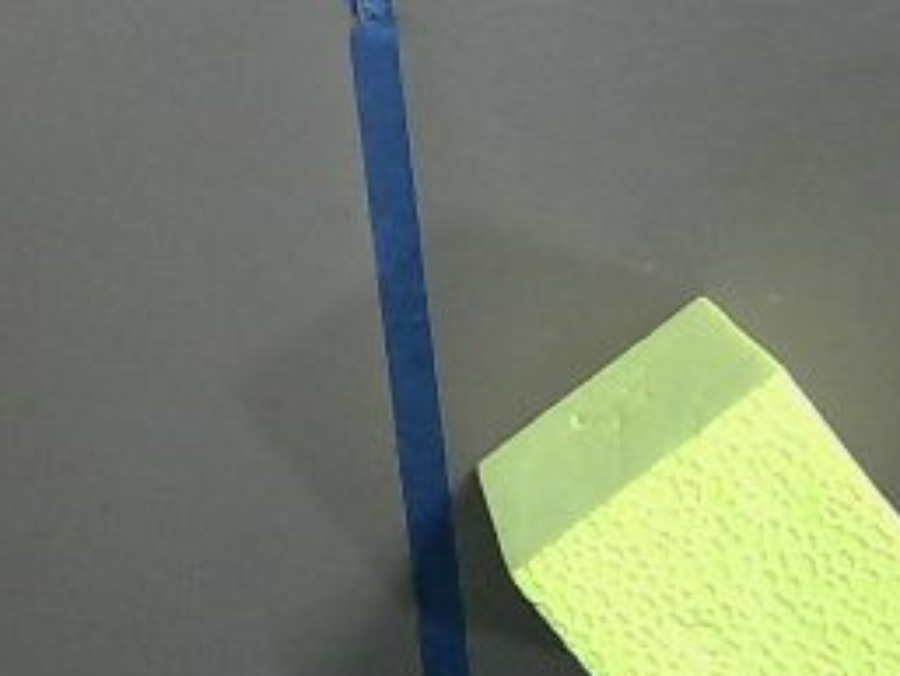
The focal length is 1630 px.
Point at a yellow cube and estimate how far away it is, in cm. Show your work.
Pixel: (733, 558)
Edges: (582, 667), (850, 453)
Span in pixels = √((850 − 582)² + (667 − 453)²) = 343 px
Actual span ≈ 5.9 cm
Depth = focal length × actual span / span in pixels = 1630 × 5.9 / 343 = 28.0 cm
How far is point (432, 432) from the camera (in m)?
0.340
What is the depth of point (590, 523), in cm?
28.1
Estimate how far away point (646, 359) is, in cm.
32.8
